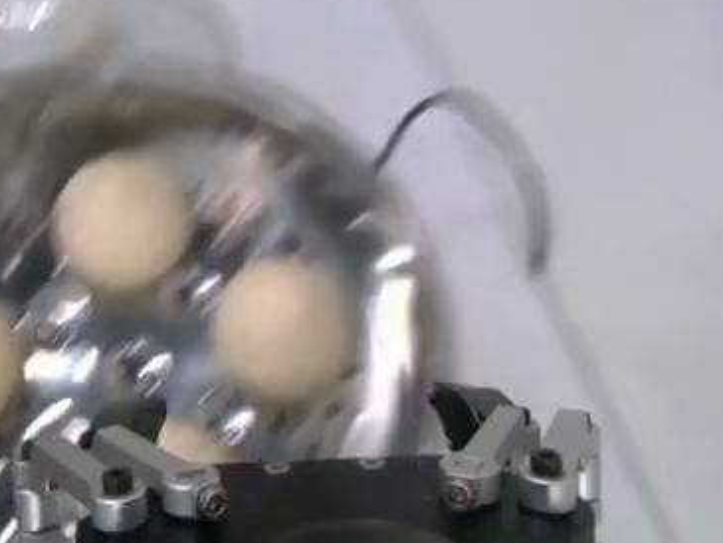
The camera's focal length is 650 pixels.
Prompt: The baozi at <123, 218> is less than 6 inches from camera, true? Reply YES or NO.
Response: NO.

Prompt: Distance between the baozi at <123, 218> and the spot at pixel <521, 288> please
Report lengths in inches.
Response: 15.0

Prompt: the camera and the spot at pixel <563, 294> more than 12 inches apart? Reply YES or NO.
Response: YES.

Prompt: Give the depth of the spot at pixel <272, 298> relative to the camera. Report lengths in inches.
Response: 12.7

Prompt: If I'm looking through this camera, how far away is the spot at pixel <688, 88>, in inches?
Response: 16.5

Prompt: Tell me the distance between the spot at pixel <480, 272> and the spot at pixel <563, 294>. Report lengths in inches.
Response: 2.8

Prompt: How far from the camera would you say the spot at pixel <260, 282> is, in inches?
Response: 12.8

